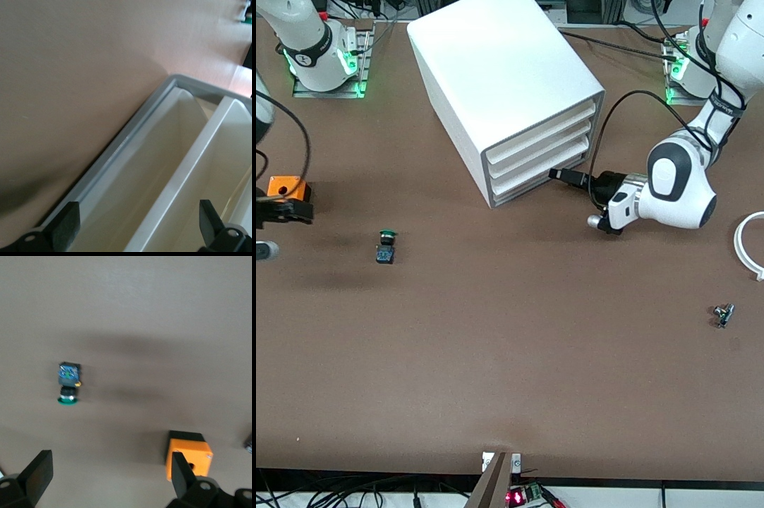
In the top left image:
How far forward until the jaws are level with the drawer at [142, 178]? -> 0.07 m.
